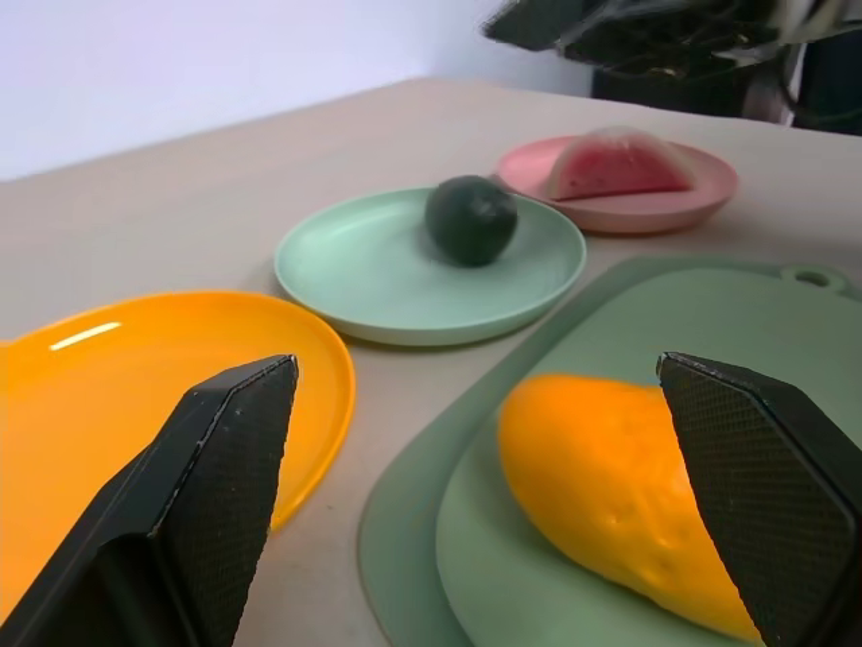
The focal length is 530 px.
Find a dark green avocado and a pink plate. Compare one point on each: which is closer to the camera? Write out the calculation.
Dark green avocado: pixel (472, 220), depth ~ 32.1 cm
Pink plate: pixel (701, 189), depth ~ 40.2 cm
Compare the depths: 32.1 < 40.2
Answer: dark green avocado
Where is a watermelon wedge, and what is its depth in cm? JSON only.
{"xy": [622, 165], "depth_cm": 38.5}
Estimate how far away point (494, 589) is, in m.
0.156
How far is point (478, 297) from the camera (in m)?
0.304
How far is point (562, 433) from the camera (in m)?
0.152
